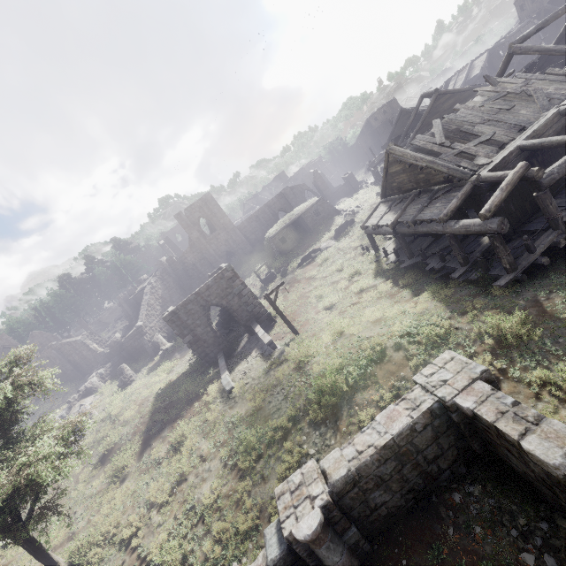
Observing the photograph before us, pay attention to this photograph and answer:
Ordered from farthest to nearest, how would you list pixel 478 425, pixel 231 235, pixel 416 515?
pixel 231 235 > pixel 416 515 > pixel 478 425

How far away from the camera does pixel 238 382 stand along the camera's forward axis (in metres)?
15.4

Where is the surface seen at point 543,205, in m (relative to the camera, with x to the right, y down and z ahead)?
(10.07, -2.99, 10.94)

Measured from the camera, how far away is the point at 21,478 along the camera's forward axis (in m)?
7.57

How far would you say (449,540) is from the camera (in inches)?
244

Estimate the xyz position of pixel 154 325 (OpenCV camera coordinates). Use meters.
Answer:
(-14.83, 4.94, 32.62)

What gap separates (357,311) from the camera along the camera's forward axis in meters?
16.6

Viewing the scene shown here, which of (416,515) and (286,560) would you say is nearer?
(286,560)

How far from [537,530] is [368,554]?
3.57m

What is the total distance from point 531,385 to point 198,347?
714 inches

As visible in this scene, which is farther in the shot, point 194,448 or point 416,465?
point 194,448

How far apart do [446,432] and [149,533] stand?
11.5 meters

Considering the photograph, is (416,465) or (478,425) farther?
(416,465)

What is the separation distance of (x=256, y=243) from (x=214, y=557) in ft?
119

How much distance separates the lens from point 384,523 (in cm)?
698

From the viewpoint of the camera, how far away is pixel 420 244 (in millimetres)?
18422

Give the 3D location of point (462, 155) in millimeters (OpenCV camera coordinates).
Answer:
(9042, -6421, 14219)

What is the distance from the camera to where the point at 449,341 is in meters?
10.4

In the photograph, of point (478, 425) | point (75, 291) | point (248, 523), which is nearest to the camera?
point (478, 425)

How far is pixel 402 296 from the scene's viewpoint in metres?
15.4

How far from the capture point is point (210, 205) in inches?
1551

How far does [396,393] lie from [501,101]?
53.2 feet

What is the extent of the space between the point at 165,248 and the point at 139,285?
817cm
